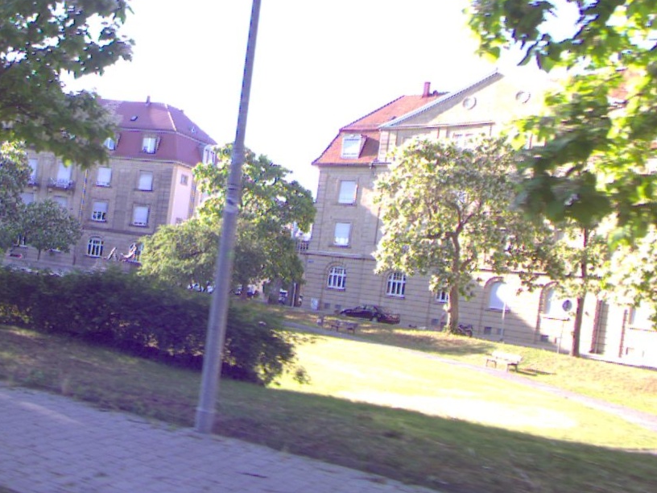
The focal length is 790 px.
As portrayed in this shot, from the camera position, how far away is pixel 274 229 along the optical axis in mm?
60739

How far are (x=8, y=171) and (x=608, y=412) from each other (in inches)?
2533

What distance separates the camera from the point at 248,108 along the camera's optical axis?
287 inches

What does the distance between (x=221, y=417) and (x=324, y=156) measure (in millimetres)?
74856

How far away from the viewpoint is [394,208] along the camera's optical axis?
48.8 m

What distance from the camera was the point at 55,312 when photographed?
12.1 meters

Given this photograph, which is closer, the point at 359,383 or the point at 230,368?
the point at 230,368

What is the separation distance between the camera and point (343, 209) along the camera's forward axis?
80.0m

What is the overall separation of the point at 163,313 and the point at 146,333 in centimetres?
39

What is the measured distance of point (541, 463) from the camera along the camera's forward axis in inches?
281

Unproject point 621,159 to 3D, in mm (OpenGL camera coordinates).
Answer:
(3907, 1132, -11831)

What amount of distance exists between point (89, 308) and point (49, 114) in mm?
2791

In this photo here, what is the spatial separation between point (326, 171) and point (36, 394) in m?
74.3

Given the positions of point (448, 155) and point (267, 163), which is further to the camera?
point (267, 163)

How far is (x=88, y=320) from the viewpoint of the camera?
37.1 feet

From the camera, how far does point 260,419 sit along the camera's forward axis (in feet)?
24.4

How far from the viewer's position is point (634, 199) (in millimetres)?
10164

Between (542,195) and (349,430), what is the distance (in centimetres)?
345

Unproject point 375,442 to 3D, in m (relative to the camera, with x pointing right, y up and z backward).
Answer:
(0.39, -1.67, -7.14)

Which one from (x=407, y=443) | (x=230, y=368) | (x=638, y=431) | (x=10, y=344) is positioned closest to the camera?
(x=407, y=443)

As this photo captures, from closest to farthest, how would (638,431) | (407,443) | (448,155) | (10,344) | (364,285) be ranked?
(407,443)
(10,344)
(638,431)
(448,155)
(364,285)

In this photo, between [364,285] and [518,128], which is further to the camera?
[364,285]

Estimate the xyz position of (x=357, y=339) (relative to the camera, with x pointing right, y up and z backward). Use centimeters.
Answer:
(144, -502, -4532)
